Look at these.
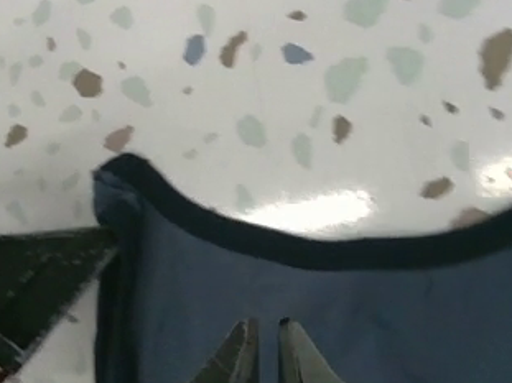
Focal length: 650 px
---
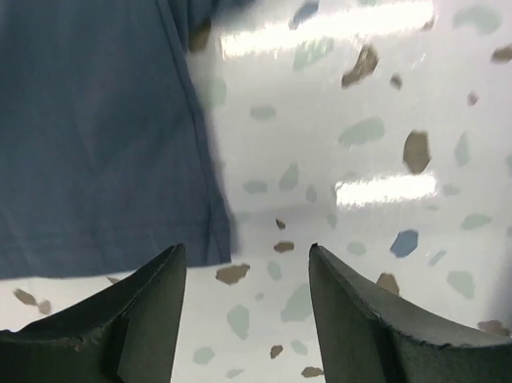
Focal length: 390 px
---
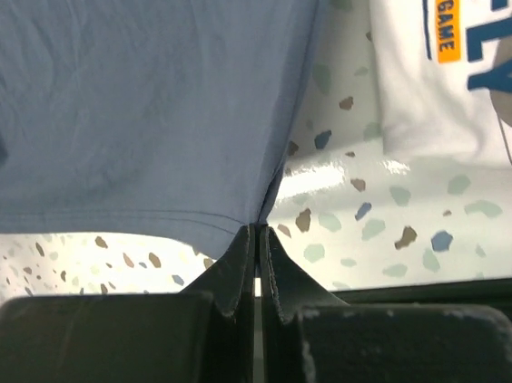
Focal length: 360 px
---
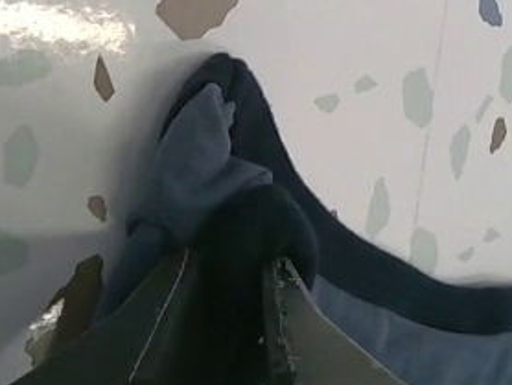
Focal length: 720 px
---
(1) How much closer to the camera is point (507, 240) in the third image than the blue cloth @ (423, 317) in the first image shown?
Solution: 66 mm
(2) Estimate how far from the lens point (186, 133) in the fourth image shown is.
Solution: around 150 mm
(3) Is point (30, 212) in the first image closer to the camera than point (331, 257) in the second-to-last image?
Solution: no
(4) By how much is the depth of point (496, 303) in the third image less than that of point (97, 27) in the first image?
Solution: 145 mm
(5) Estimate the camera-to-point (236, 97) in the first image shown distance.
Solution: around 330 mm
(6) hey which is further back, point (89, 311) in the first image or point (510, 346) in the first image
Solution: point (89, 311) in the first image
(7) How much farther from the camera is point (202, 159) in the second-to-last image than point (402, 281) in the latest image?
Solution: 77 mm
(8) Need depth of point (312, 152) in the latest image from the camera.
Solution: around 186 mm
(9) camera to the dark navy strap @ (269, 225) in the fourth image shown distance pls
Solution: around 157 mm
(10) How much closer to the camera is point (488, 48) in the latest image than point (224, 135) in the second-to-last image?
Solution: 49 mm
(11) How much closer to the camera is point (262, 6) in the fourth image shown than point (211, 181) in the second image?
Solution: 26 mm
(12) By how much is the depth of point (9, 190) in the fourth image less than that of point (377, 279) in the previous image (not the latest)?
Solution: 124 mm
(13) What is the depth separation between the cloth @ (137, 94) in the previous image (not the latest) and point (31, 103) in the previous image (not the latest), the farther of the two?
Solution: around 67 mm
